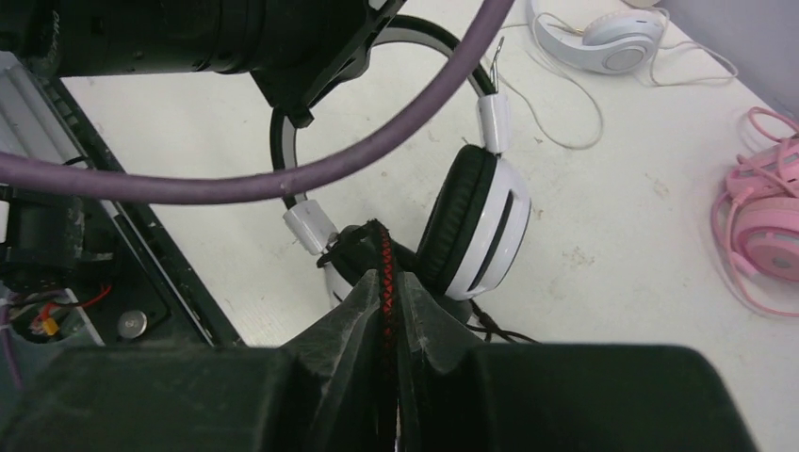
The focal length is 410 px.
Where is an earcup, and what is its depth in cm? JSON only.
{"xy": [462, 198], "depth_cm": 23.1}
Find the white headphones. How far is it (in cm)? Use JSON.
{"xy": [614, 47], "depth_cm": 48.5}
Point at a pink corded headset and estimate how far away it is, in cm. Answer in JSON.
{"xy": [758, 237], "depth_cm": 42.9}
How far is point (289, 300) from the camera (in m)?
0.452
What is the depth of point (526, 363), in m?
0.033
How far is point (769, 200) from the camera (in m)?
0.427
